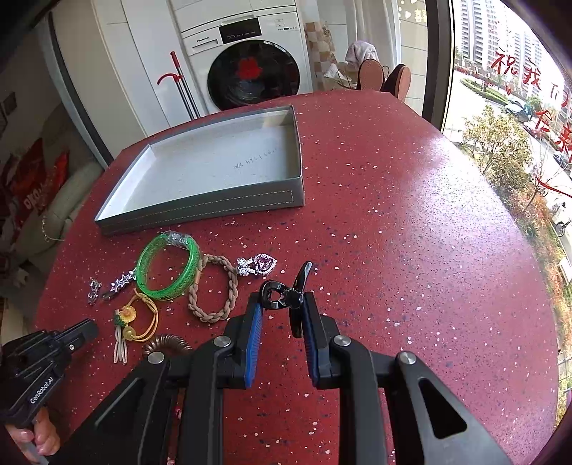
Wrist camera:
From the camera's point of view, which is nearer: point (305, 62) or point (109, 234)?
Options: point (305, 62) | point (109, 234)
point (109, 234)
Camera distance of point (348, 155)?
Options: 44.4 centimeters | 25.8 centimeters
25.8 centimeters
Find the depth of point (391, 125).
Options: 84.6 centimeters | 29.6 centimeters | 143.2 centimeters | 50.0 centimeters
29.6 centimeters
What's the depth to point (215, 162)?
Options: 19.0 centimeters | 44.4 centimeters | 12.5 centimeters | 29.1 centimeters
29.1 centimeters
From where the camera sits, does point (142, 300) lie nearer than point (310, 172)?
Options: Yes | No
Yes
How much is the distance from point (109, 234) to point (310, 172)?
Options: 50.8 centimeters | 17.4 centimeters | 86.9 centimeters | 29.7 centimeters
29.7 centimeters
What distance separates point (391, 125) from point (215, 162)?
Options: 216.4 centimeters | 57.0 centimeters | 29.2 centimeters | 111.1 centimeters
29.2 centimeters
